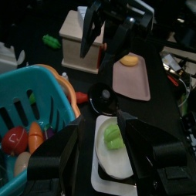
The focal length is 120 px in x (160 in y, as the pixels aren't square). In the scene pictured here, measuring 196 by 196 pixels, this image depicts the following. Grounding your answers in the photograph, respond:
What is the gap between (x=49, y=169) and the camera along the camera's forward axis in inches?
2.71

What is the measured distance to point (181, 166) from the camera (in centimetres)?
7.1

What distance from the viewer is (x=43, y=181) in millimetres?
69

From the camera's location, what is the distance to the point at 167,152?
0.071 m

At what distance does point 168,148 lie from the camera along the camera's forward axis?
72 mm
